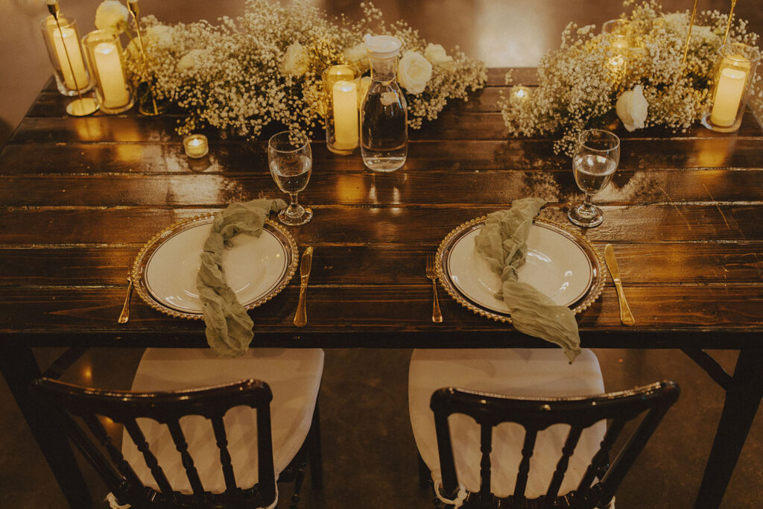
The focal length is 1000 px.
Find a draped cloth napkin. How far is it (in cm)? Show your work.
Location: (517, 293)
Endpoints: (496, 212), (571, 361)
Span in pixels = √((571 − 496)² + (361 − 212)²) = 167 px
Real span ≈ 30.0 cm
Depth = focal length × real span / span in pixels = 1000 × 30.0 / 167 = 179.6 cm
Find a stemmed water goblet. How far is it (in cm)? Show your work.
Location: (593, 172)
Endpoints: (583, 226), (600, 129)
Span in pixels = √((600 − 583)² + (226 − 129)²) = 98 px
Real span ≈ 19.2 cm
Depth = focal length × real span / span in pixels = 1000 × 19.2 / 98 = 195.9 cm
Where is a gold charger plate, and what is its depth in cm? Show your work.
Location: (541, 269)
Endpoints: (436, 269), (602, 266)
Span in pixels = √((602 − 436)² + (269 − 266)²) = 166 px
Real span ≈ 30.9 cm
Depth = focal length × real span / span in pixels = 1000 × 30.9 / 166 = 186.1 cm
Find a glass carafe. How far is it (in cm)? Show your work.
Location: (383, 109)
Endpoints: (383, 35), (384, 171)
Span in pixels = √((384 − 383)² + (171 − 35)²) = 136 px
Real span ≈ 28.2 cm
Depth = focal length × real span / span in pixels = 1000 × 28.2 / 136 = 207.4 cm
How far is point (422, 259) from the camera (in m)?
1.913
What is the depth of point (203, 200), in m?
2.070
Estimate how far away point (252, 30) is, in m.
2.344
